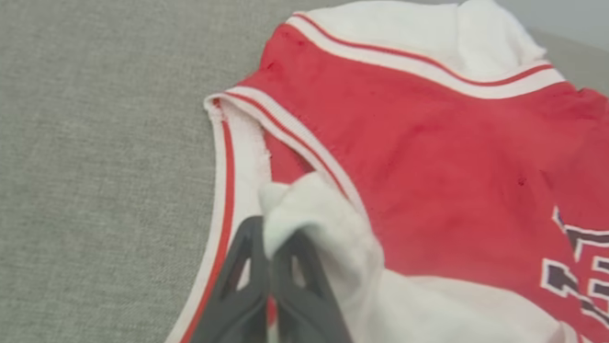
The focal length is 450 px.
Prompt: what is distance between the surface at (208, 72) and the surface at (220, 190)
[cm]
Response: 7.7 centimetres

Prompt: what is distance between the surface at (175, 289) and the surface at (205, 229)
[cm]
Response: 2.7 centimetres

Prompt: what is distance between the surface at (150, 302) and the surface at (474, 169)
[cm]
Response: 15.6 centimetres

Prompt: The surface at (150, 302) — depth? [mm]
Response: 152 millimetres

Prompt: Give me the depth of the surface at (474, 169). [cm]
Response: 21.7 centimetres

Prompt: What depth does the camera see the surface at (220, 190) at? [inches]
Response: 7.3 inches

